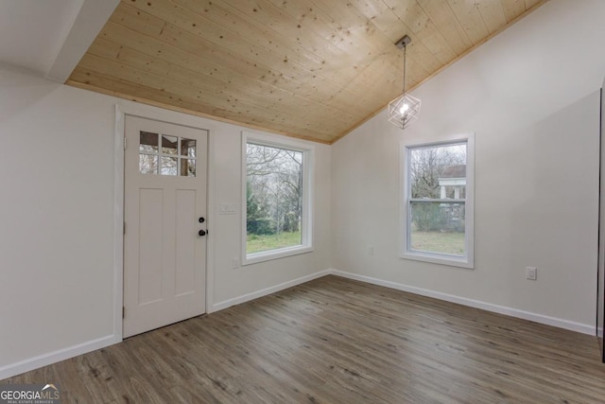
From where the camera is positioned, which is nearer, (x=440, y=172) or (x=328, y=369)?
(x=328, y=369)

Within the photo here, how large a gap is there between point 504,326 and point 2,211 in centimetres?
449

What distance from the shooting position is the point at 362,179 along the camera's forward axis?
4445mm

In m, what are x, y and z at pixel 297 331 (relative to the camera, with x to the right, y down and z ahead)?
(-0.05, 1.27, 2.78)

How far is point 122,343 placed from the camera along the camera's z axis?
2.52 meters

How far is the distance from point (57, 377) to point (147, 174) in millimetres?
1709

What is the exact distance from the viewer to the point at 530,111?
3.06 metres

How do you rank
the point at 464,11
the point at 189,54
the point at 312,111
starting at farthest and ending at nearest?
the point at 312,111 > the point at 464,11 > the point at 189,54

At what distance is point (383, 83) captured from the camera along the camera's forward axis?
3.58 meters

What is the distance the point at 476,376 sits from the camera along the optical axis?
209cm

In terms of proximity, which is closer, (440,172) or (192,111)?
(192,111)

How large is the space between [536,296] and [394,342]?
1.74 meters

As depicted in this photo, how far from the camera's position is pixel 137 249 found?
2.68 metres

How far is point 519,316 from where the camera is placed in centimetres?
310

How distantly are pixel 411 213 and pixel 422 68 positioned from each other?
1.88 meters

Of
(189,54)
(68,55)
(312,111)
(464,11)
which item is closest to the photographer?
(68,55)

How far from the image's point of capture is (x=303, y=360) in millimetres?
2283

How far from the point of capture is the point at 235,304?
3463 mm

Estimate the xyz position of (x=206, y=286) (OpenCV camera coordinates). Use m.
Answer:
(-1.09, 0.95, 3.20)

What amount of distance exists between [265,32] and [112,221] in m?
2.11

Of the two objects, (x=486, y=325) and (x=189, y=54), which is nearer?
(x=189, y=54)

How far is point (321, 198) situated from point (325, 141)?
95 centimetres

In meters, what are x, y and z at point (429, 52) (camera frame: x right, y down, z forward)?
(1.47, -1.72, 3.26)
